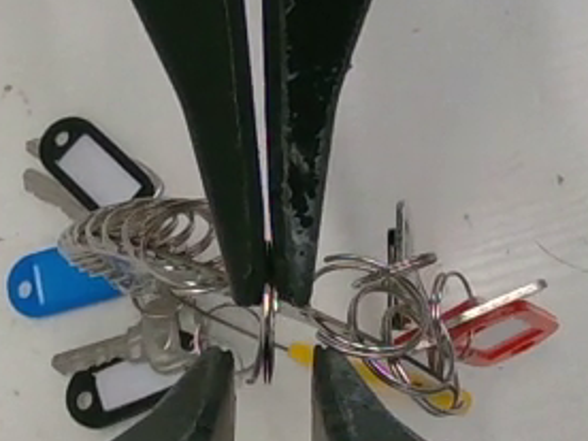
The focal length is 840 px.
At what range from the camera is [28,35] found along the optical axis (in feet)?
0.97

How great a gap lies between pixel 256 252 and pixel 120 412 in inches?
6.57

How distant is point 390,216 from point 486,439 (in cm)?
7.2

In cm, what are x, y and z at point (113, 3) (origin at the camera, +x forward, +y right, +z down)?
(28.9, -6.2, -7.4)

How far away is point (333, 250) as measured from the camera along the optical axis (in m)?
0.26

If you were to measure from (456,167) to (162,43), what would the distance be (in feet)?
0.56

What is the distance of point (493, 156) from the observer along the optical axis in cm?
25.3

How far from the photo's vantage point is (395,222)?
0.26 meters

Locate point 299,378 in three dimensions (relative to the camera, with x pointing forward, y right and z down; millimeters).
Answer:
(258, 2, 49)

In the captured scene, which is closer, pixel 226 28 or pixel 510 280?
pixel 226 28

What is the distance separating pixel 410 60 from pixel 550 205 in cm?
6.2

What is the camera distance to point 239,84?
10.3cm

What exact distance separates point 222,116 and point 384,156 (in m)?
0.16

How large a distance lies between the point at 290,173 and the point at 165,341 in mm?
167

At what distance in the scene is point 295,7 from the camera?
9.5 centimetres

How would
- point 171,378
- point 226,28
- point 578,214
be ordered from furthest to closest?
point 171,378 > point 578,214 > point 226,28

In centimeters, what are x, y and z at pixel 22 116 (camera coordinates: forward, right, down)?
(29.2, -9.5, -3.6)

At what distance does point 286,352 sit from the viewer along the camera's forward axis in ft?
0.85

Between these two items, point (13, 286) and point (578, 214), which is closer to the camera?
point (578, 214)

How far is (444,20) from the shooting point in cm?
26.1

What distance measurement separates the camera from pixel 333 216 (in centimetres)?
26.2

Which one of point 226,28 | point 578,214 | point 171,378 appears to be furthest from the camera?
point 171,378
